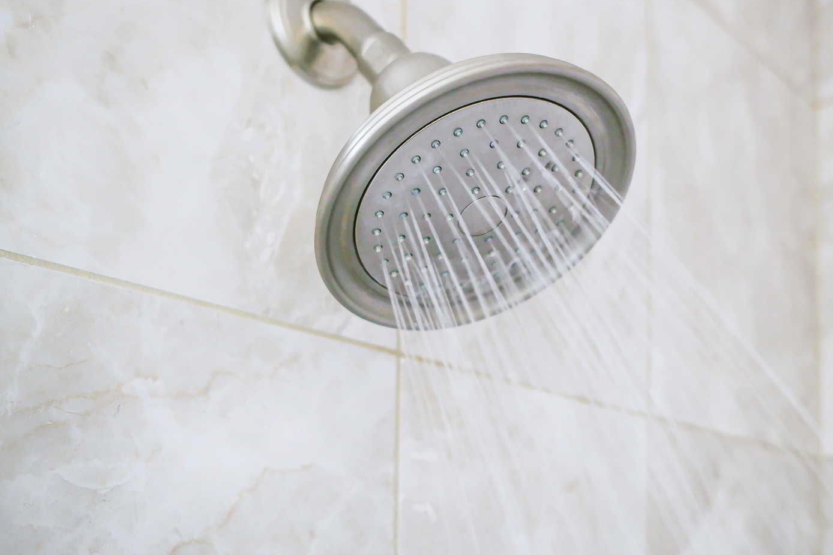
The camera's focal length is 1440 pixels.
From the camera, how far is the shower head outer ring at (432, 108) (m)? A rough figure will do. Reply in plain English. Answer: 0.60 m.
Judging by the image, how wide do you think the shower head outer ring at (432, 108) is (m)? A rough figure will do. Reply in plain English. Answer: Roughly 0.14 m.
